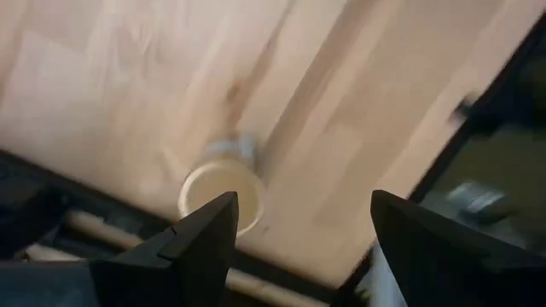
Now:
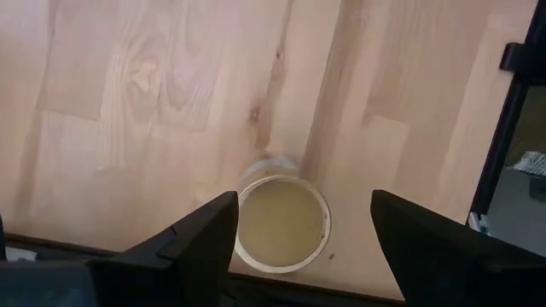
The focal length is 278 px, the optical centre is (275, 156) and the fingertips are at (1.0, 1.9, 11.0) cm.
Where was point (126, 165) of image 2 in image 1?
[102, 104]
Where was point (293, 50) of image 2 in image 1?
[284, 44]
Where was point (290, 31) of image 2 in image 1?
[286, 25]
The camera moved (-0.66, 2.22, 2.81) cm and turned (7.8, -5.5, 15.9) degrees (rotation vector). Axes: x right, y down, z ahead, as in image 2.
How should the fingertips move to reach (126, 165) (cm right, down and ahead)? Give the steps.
Same point in image 1: (102, 104)
Lens distortion: small
With the camera's turn undone = (102, 104) rotated by (-7.8, 5.5, -15.9) degrees = (135, 186)
Shift in y = 186 - 165 = 21 px
Pixels from centre = 186 - 156 = 30 px
Depth = (focal length × move down - pixels from centre × move ahead) / shift = (278 × 2.22 - 30 × 2.81) / 21 = (617.16 - 84.3) / 21 = 532.86 / 21 = 25.4 cm
Right of the camera = (x - centre x) × depth / focal length = (126 - 275) × 25.4 / 278 = -13.6 cm
Down from the camera = (y - centre y) × depth / focal length = (165 - 156) × 25.4 / 278 = 0.8 cm
From the fingertips = (right, down, depth) - fingertips = (-13.6, 0.8, 25.4) - (1.0, 1.9, 11.0) = (-14.6, -1.1, 14.4) cm
Between the fingers? no
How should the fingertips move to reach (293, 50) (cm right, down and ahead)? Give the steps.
Same point in image 1: (284, 44)
Lens distortion: small
With the camera's turn undone = (284, 44) rotated by (-7.8, 5.5, -15.9) degrees = (285, 83)
Shift in y = 83 - 50 = 33 px
Pixels from centre = 83 - 156 = -73 px
Depth = (focal length × move down - pixels from centre × move ahead) / shift = (278 × 2.22 - (-73) × 2.81) / 33 = (617.16 - (-205.13)) / 33 = 822.29 / 33 = 24.9 cm
Right of the camera = (x - centre x) × depth / focal length = (293 - 275) × 24.9 / 278 = 1.6 cm
Down from the camera = (y - centre y) × depth / focal length = (50 - 156) × 24.9 / 278 = -9.5 cm
From the fingertips = (right, down, depth) - fingertips = (1.6, -9.5, 24.9) - (1.0, 1.9, 11.0) = (0.6, -11.4, 13.9) cm
Between the fingers? no
